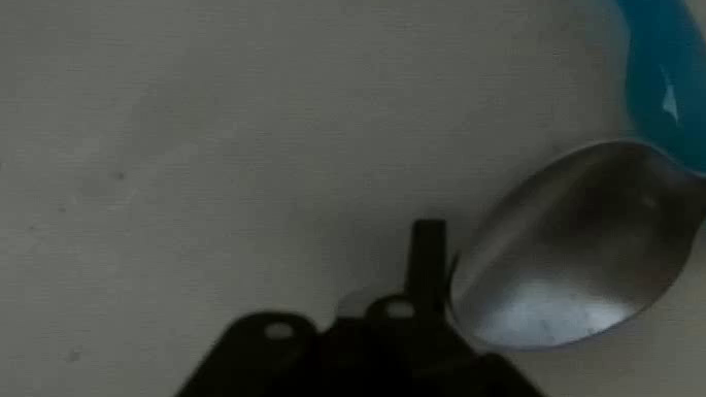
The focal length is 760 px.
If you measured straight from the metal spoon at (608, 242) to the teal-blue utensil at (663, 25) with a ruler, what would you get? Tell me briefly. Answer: Between the metal spoon at (608, 242) and the teal-blue utensil at (663, 25), the distance is 5.0 cm.
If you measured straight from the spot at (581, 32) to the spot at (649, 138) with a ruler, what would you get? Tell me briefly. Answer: Between the spot at (581, 32) and the spot at (649, 138), the distance is 2.8 cm.
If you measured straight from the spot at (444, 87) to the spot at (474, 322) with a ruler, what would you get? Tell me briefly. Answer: Between the spot at (444, 87) and the spot at (474, 322), the distance is 5.2 cm.
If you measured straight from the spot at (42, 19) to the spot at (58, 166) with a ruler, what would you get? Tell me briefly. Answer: Between the spot at (42, 19) and the spot at (58, 166), the distance is 3.0 cm.
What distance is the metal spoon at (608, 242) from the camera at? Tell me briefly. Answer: The metal spoon at (608, 242) is at a depth of 16.0 cm.
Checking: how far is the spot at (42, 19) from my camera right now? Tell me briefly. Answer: The spot at (42, 19) has a depth from the camera of 16.1 cm.
